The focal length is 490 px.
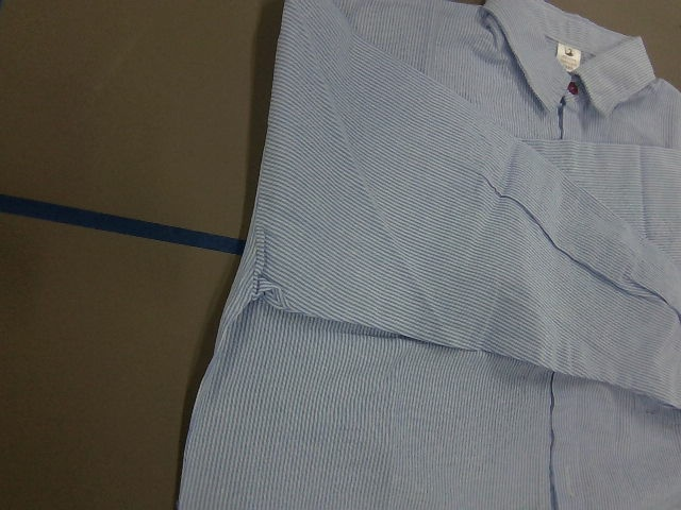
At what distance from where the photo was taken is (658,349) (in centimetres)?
41.7

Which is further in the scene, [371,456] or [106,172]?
[371,456]

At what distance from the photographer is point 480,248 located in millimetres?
372

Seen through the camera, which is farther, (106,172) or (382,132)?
(382,132)

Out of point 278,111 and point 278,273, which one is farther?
point 278,111

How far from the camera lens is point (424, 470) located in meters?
0.327

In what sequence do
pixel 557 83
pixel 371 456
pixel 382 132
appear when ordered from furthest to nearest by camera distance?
1. pixel 557 83
2. pixel 382 132
3. pixel 371 456

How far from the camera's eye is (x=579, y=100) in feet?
1.450

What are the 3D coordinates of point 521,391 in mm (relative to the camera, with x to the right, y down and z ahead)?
(132, 98, 362)

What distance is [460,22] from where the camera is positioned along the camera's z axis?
40.8 centimetres

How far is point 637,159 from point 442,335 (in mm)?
273

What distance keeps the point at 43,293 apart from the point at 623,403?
0.420 meters

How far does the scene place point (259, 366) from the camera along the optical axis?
11.92 inches

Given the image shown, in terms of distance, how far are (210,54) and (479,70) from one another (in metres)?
0.217

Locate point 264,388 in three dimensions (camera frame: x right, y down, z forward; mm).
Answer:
(-47, 79, 301)

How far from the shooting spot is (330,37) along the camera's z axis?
1.180 ft

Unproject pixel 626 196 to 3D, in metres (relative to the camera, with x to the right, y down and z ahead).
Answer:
(0.254, -0.055, 0.440)

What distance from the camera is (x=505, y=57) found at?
41.9 centimetres

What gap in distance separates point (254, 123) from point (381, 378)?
0.623 feet

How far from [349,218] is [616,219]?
25.2cm

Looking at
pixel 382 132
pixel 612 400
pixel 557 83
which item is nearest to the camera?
pixel 382 132

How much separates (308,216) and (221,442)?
0.148 m

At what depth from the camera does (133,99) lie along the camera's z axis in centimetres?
30.4
